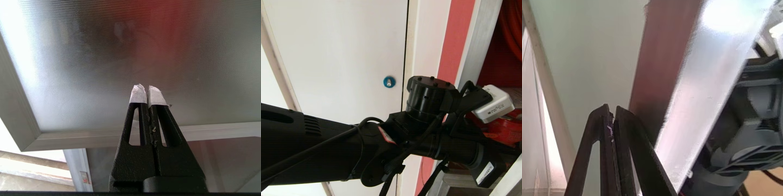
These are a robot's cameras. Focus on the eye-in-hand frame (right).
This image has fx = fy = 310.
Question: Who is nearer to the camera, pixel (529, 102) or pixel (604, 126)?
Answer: Pixel (604, 126) is the nearer one.

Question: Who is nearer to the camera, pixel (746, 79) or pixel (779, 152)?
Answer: Pixel (746, 79) is the nearer one.

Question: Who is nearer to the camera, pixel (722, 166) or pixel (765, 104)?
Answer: Pixel (765, 104) is the nearer one.

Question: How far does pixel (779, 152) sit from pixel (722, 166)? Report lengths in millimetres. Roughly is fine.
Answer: The distance is about 62 mm.

